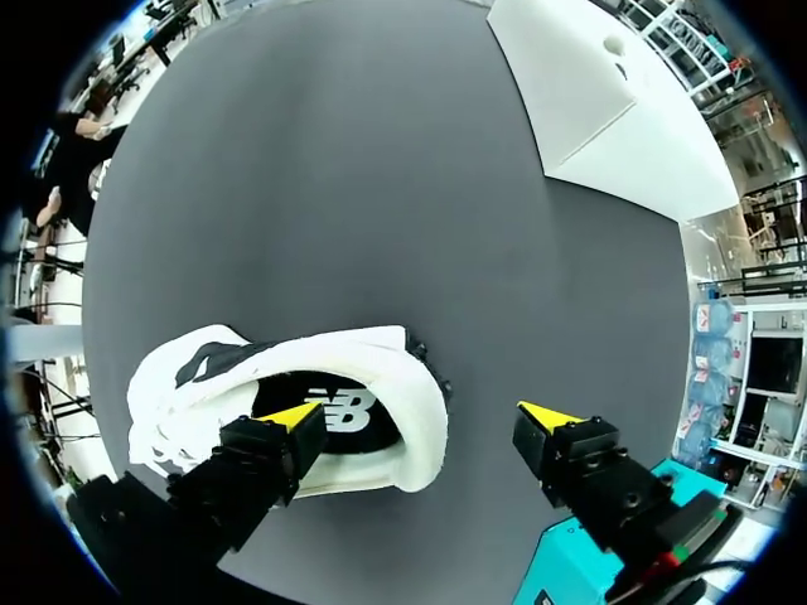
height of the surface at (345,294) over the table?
About 0.0 inches.

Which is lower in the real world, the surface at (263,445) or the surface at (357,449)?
The surface at (357,449).

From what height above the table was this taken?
About 8.0 inches.

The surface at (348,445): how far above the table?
About 2.0 inches.

